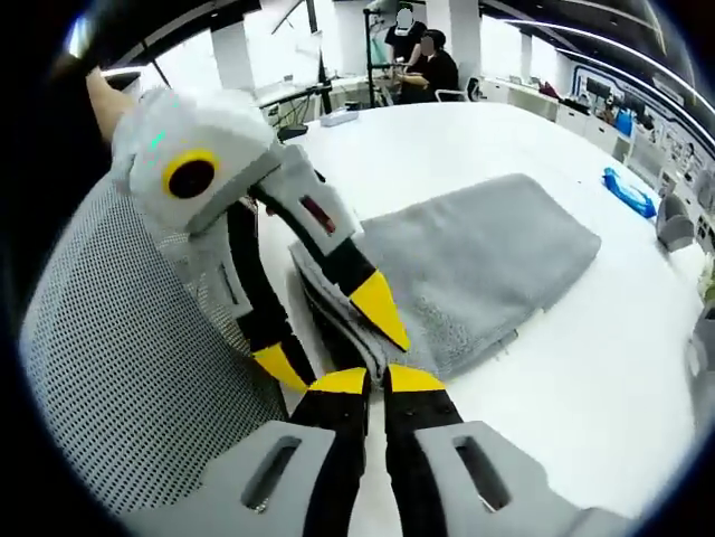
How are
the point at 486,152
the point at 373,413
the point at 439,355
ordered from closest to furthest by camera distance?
the point at 373,413 < the point at 439,355 < the point at 486,152

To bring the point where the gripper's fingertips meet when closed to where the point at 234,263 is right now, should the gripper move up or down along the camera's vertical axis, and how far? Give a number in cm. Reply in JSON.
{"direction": "up", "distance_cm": 5.4}

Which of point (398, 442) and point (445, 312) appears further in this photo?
point (445, 312)

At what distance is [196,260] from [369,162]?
345 mm

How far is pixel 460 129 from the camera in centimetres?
51.8

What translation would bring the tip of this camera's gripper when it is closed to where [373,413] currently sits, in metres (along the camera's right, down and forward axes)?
(-0.009, 0.054, 0.016)

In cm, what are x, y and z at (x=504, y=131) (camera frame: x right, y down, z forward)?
(38.3, -36.8, 52.0)

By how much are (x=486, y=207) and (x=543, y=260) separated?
0.343 ft

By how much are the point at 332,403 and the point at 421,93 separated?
2.390 metres

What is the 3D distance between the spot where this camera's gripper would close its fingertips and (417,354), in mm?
47

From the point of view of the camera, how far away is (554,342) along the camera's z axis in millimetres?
152

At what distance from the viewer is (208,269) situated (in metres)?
0.121

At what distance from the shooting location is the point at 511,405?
12.9 centimetres

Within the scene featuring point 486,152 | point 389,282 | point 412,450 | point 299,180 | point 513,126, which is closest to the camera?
point 412,450

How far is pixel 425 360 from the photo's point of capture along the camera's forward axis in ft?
0.527

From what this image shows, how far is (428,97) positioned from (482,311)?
227.7cm

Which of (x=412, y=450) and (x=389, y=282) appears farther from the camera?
(x=389, y=282)

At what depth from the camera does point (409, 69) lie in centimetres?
165.8

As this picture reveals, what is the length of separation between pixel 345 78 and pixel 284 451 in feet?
10.306

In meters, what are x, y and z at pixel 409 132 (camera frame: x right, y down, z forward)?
(0.095, -0.307, 0.503)

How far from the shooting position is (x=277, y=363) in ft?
0.409

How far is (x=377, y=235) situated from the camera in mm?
261

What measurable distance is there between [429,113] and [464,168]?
0.433 meters

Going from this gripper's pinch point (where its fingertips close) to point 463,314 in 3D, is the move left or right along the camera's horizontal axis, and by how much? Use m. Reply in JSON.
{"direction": "right", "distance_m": 0.068}

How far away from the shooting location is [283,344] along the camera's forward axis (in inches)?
4.94

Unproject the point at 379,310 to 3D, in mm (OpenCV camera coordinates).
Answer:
(5, 29, 136)

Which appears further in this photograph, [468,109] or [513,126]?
[468,109]
